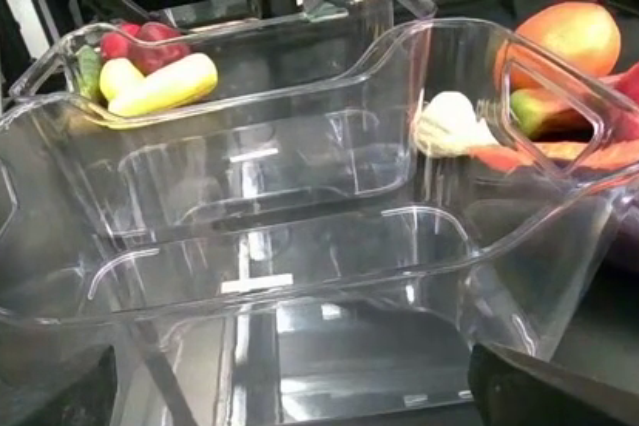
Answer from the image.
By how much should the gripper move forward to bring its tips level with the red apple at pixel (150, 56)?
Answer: 37.1cm more.
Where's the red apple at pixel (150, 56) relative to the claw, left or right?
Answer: Left for the red apple at pixel (150, 56).
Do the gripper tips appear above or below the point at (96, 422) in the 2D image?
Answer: In the 2D image, the gripper tips are above the point at (96, 422).
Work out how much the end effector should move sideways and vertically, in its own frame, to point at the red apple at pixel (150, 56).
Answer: Go 10.3cm left and 8.5cm up.
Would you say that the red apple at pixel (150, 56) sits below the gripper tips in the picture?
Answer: No.
